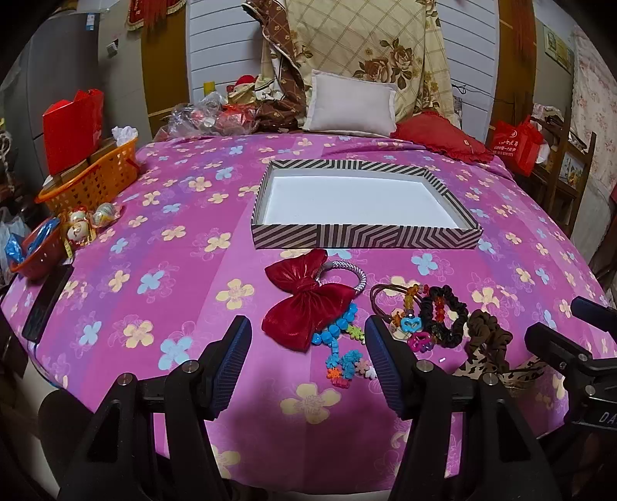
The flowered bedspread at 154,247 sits 11.8 inches from the camera.
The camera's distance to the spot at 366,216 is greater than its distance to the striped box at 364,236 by 2.8 inches.
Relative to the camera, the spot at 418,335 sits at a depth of 7.6 inches.
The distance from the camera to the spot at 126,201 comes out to 15.6 inches.
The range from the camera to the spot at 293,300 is 8.4 inches.
